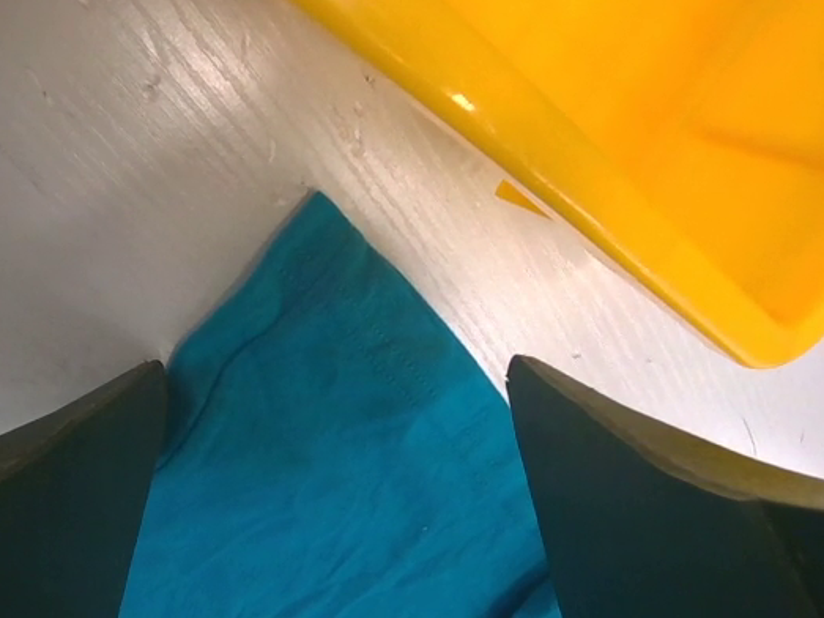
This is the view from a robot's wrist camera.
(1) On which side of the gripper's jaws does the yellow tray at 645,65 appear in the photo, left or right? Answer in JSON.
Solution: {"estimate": "right"}
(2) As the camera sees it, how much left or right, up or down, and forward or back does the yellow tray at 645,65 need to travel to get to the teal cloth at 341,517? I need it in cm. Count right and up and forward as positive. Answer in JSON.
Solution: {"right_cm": -8.5, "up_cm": -13.5, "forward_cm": 2.5}
